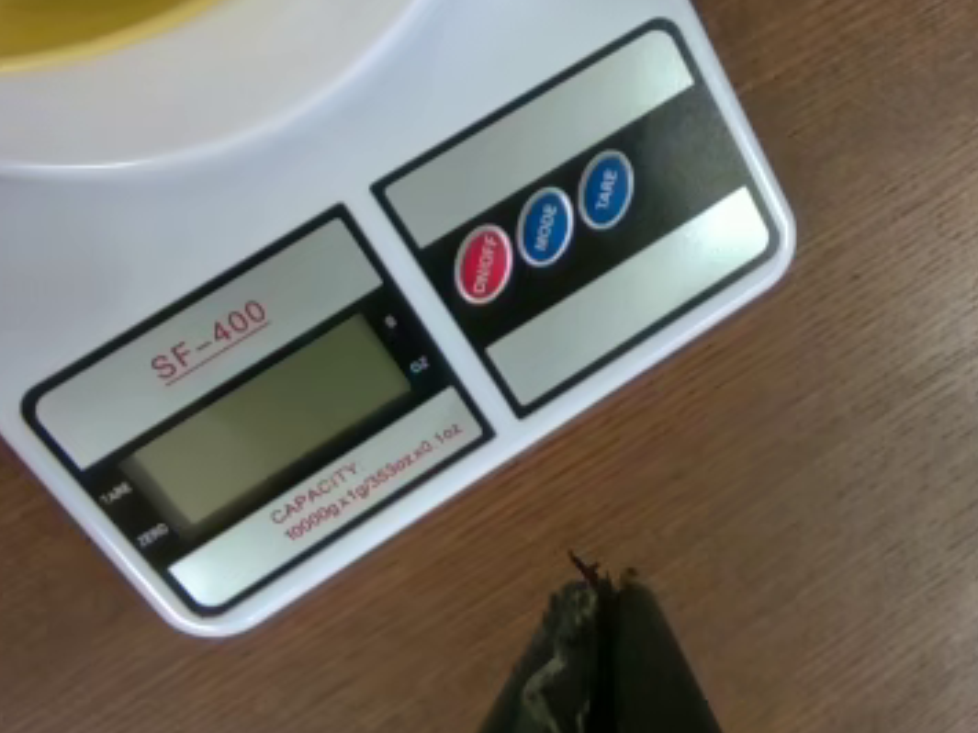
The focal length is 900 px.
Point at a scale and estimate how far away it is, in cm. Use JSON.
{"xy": [285, 249], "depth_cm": 16.7}
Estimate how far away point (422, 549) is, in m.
0.200
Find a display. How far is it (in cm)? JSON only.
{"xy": [293, 409], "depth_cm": 17.3}
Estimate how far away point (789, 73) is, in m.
0.208
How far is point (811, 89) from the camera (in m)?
0.210
